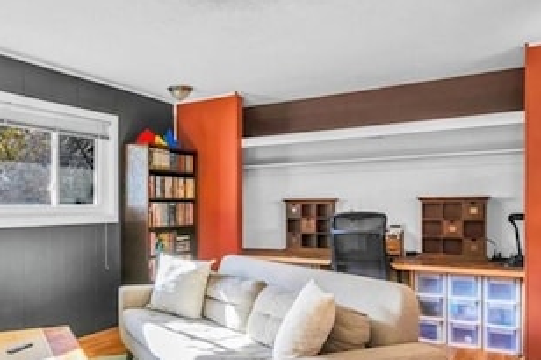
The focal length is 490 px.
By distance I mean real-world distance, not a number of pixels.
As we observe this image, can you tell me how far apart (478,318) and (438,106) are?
1.84m

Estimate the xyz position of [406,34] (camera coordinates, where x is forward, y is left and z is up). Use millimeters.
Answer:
(3595, -851, 955)

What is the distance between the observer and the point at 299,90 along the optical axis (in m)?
4.97

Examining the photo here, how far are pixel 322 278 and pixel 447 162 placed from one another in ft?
8.76

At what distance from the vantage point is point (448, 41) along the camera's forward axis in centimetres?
380

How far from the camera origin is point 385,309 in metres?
2.38

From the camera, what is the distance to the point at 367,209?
5199mm

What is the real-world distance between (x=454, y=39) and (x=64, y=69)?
2.90m

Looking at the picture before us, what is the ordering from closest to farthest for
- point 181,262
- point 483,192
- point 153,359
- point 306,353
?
1. point 306,353
2. point 153,359
3. point 181,262
4. point 483,192

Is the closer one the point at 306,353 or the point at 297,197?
the point at 306,353

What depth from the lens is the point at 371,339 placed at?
2.34 metres

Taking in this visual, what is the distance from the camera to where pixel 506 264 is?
441 cm

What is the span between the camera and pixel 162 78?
428 centimetres

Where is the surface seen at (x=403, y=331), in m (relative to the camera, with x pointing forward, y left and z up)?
(2.34, -0.57, -0.69)

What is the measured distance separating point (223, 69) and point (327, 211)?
1.98 metres

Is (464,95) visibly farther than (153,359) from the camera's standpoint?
Yes

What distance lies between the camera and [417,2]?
3.06 metres

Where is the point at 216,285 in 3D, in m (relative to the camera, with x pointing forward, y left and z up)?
(3.18, 0.37, -0.70)

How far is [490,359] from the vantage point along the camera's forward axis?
403cm

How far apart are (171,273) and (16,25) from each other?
1908 millimetres

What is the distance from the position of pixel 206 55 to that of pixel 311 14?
96 centimetres

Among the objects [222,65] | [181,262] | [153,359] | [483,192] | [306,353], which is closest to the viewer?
[306,353]

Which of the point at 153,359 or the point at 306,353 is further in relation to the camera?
the point at 153,359
